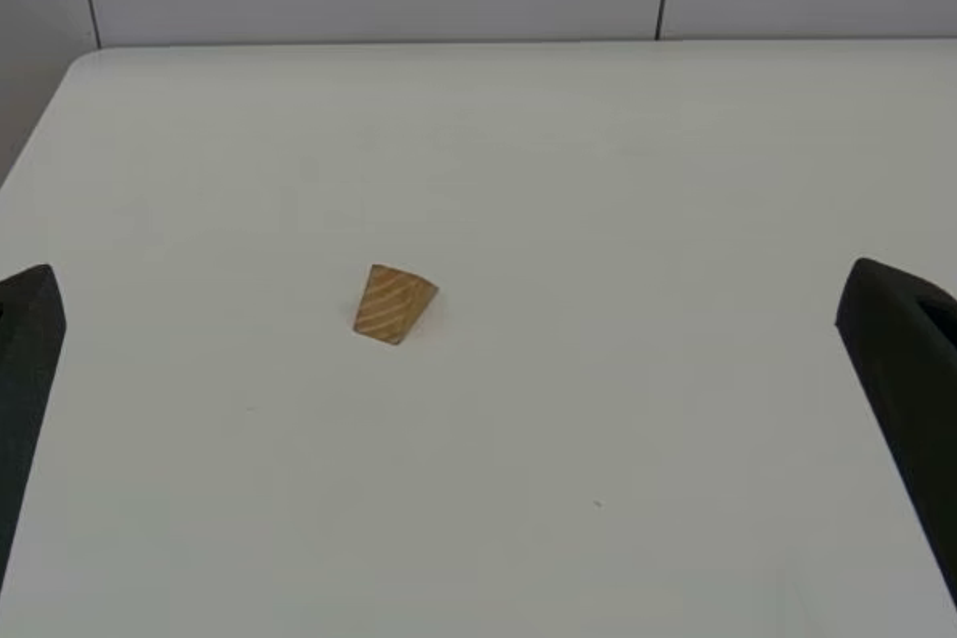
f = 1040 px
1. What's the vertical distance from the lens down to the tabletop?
approx. 322 millimeters
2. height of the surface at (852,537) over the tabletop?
approx. 0 millimeters
